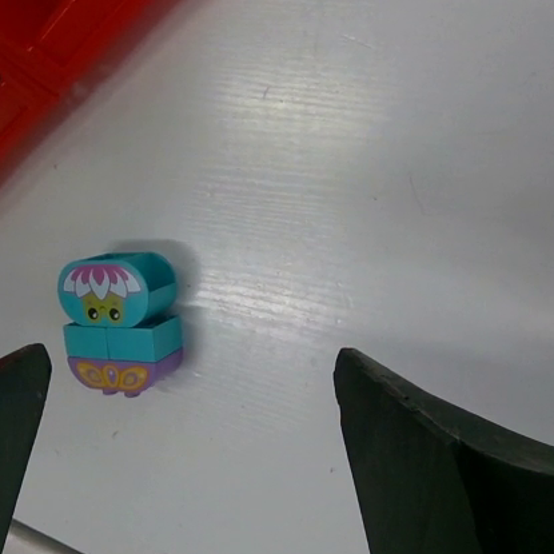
Is there more horizontal room between the teal brick @ (146,343) and the right edge of the photo than between it and the left edge?
Answer: yes
If this photo were rotated 180 degrees, would the teal brick @ (146,343) end up right of centre?
Answer: yes
